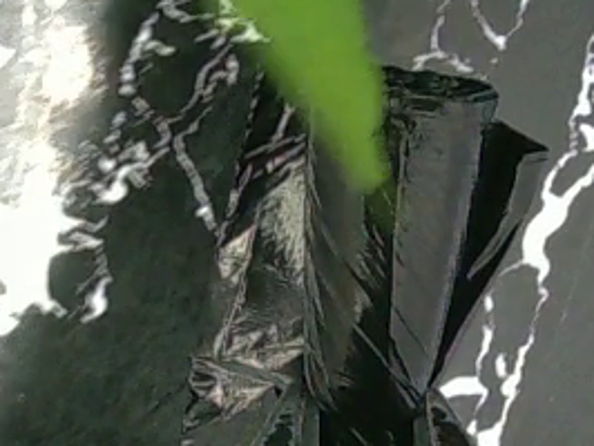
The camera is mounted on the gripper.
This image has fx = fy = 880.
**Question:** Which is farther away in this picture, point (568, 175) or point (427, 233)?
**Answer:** Point (568, 175).

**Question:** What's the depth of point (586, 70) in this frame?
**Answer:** About 8.2 in.

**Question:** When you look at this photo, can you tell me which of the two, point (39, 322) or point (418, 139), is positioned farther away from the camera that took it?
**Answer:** Point (39, 322).

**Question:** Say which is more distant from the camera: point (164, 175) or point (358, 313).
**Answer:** Point (164, 175).

